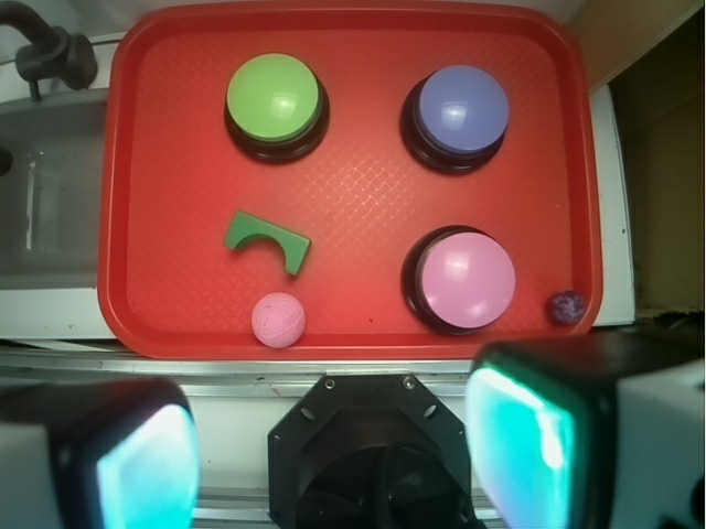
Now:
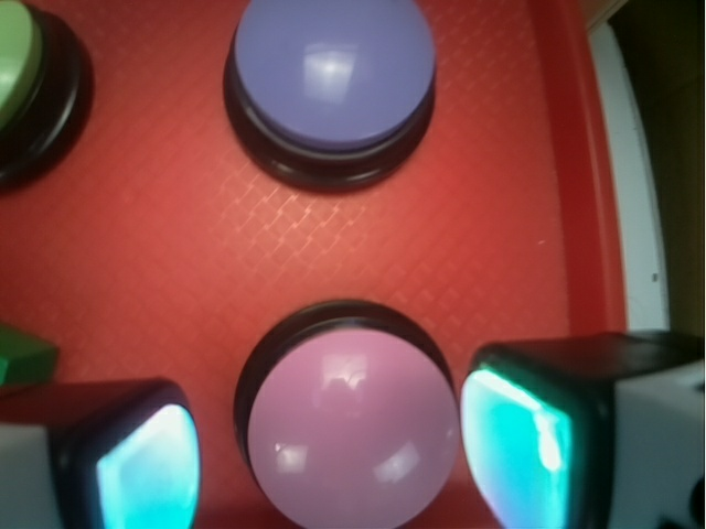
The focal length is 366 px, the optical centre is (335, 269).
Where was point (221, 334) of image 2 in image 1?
[395, 240]
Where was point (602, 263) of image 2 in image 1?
[588, 216]
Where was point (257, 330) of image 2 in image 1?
[412, 239]
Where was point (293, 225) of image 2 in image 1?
[432, 189]
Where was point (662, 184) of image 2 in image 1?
[630, 179]
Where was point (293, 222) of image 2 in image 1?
[432, 187]
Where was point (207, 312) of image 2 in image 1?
[389, 229]
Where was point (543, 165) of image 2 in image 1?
[560, 166]
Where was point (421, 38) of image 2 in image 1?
[503, 103]
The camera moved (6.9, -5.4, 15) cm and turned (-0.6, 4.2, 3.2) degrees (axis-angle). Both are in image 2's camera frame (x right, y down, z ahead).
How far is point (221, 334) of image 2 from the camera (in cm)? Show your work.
In image 1: (395, 240)
Lens distortion: small
Without the rotation = (395, 240) rotated by (0.6, -4.2, -3.2) degrees = (366, 234)
Disparity in x = 366 − 221 = 145 px
Pixels from centre = 366 − 335 = 31 px
Depth = (focal length × move right − pixels from centre × move ahead) ÷ disparity = (366 × 6.9 − 31 × 15) ÷ 145 = (2525.4 − 465) ÷ 145 = 2060.4 ÷ 145 = 14.2 cm
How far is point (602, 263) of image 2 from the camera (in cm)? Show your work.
In image 1: (588, 216)
Lens distortion: too large to triangulate
Estimated depth ≈ 14.2 cm
